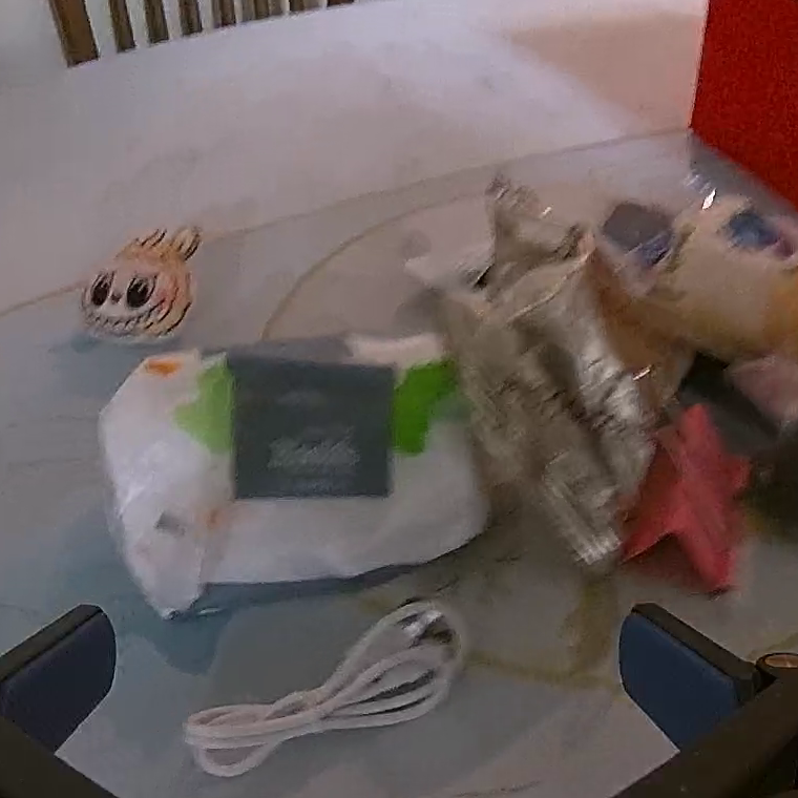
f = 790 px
Please tell me the depth of the white wet-wipe pack at (274,466) as seen from the camera. -> 0.218 m.
Please tell me the depth of the small bunny-eared face charm at (141,295) as seen from the camera. -> 0.285 m.
Not the length, the width: how wide is the white wet-wipe pack at (274,466)? -> 0.069 m.
What's the biggest dimension of the white wet-wipe pack at (274,466)? -> 0.103 m.
